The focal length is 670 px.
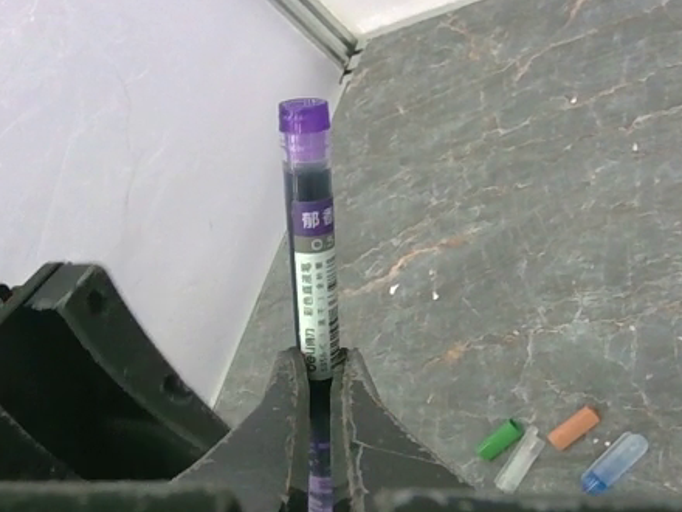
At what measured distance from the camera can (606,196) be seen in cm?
46.5

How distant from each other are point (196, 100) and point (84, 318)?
608 millimetres

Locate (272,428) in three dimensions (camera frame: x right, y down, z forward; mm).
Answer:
(-10, 25, 96)

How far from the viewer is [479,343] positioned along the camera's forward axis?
47.9 cm

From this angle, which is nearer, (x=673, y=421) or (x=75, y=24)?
(x=673, y=421)

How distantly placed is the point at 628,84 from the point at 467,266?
177 mm

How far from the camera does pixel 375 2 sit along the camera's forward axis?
790 mm

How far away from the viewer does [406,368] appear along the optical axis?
51.6cm

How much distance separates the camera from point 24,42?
2.033 ft

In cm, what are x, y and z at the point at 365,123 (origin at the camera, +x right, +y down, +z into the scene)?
(2.5, -14.0, 72.1)

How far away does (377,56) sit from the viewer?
0.769 m

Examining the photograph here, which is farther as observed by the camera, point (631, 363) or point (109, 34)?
point (109, 34)

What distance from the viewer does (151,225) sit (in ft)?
2.315

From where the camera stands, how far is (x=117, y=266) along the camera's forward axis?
0.679m

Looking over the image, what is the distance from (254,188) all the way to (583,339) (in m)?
0.467

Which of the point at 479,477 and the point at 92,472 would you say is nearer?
the point at 92,472

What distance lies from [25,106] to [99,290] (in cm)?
52.0

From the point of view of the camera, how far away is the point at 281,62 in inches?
32.23

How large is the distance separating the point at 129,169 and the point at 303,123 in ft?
2.014

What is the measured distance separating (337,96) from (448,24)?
0.158m

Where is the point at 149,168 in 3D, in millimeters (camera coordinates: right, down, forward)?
(-201, -91, 704)

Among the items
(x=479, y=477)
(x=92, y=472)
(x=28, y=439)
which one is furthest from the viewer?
(x=479, y=477)

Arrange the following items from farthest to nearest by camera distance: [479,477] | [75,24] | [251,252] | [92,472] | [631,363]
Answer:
[251,252] → [75,24] → [479,477] → [631,363] → [92,472]
